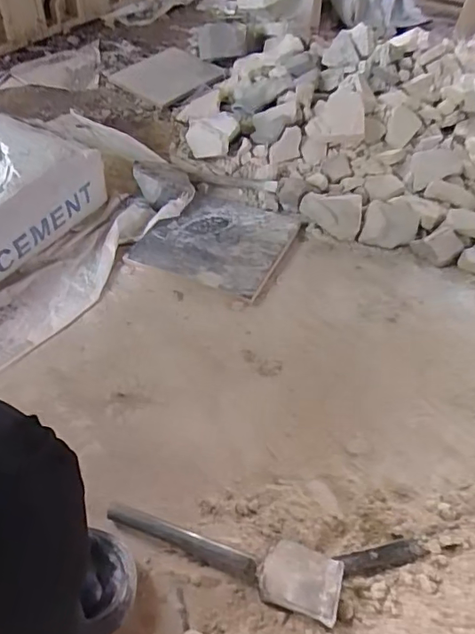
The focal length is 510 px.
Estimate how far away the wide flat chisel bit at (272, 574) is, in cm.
54.5
